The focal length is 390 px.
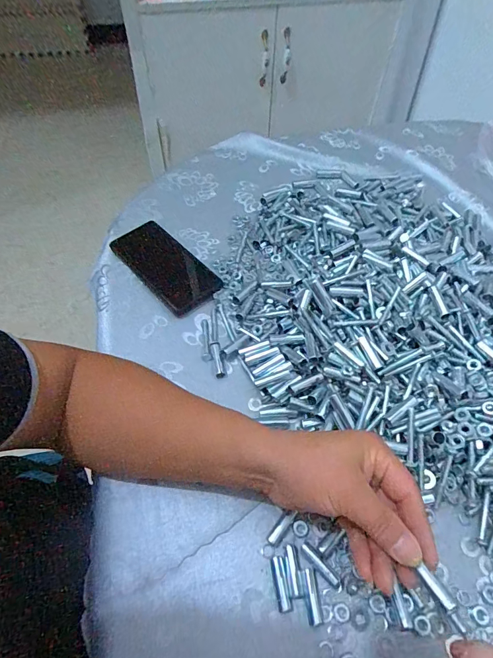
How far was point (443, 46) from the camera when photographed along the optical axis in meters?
1.10

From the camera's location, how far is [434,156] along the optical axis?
2.245 ft

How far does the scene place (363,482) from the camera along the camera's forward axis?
0.918 feet

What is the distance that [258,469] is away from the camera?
0.998ft

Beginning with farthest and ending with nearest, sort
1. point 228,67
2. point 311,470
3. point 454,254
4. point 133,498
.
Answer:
point 228,67 > point 454,254 > point 133,498 > point 311,470

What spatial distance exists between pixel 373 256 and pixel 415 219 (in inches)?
5.07

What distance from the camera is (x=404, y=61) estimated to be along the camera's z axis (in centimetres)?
120.0

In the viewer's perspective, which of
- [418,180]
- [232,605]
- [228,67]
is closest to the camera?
[232,605]

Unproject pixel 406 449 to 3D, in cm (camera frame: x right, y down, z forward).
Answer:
(15.1, 11.4, 36.6)

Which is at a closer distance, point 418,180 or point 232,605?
point 232,605

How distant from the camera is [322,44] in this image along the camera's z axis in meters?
1.13

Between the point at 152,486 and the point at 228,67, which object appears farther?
the point at 228,67

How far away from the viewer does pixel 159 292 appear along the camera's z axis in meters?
0.51

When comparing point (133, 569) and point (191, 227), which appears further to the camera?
point (191, 227)

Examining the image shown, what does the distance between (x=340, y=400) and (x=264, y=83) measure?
1.10m

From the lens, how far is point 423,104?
1184mm

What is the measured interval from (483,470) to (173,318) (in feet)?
1.19

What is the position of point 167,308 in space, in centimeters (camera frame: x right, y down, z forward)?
(-10.0, -2.6, 48.9)

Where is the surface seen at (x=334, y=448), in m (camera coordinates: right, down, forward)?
(0.067, 0.091, 0.295)

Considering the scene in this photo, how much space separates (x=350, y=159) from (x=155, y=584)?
0.66 m

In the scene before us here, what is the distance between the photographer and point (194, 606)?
1.049 ft

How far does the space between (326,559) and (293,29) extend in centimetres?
125.3

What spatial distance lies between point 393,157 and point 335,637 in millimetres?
686
